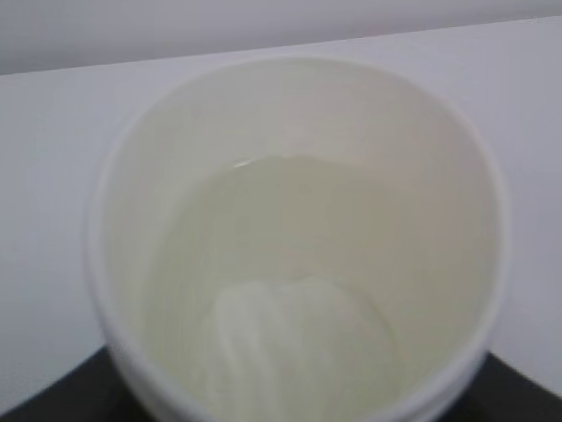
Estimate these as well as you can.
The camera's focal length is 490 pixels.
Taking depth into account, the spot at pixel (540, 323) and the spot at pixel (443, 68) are 0.205 m apart.
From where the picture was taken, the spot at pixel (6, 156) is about 0.233 m away.
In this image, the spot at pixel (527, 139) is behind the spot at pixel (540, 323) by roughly 0.089 m.
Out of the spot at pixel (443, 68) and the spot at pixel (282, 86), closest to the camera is the spot at pixel (282, 86).
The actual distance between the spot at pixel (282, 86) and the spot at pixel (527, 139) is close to 0.196 m.
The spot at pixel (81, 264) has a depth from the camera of 0.181 m.
